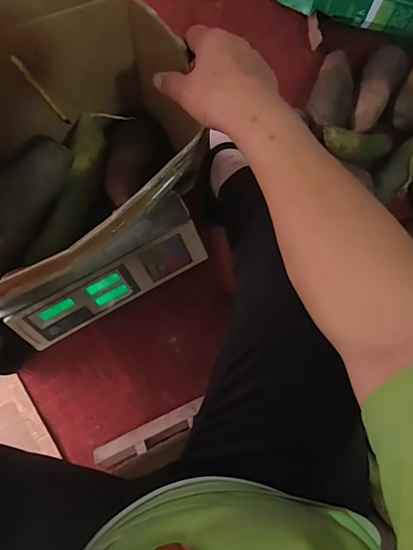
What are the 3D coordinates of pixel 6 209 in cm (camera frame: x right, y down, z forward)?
(-22.1, -7.2, 42.7)

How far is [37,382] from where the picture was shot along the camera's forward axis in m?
0.69

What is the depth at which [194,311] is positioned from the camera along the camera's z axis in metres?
0.71

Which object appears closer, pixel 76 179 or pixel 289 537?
pixel 289 537

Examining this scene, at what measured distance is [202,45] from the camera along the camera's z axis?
29.7 cm

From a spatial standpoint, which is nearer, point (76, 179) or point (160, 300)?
point (76, 179)

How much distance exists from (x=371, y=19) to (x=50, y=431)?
3.015 feet

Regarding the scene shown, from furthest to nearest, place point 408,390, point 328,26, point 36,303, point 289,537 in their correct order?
point 328,26 > point 36,303 > point 289,537 > point 408,390

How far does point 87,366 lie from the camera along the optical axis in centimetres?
69.8

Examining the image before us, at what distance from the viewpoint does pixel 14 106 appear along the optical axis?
1.416 feet

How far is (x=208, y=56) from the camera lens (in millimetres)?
290

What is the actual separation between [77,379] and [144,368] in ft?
0.40

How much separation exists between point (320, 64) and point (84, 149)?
49.8 centimetres

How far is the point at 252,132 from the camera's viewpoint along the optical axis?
266 millimetres

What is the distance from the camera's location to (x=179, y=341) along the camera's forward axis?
716 mm

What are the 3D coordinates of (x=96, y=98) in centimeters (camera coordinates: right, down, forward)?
(-13.8, -22.3, 48.4)

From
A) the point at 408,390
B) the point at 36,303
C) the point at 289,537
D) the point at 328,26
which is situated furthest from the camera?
the point at 328,26

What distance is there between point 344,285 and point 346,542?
153 millimetres

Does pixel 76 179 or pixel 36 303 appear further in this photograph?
pixel 36 303

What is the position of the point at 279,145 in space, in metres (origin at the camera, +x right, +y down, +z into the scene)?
(0.049, -0.087, 0.257)

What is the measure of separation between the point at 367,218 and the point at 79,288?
0.49 metres

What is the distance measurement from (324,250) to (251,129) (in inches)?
3.93

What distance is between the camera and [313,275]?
245 mm
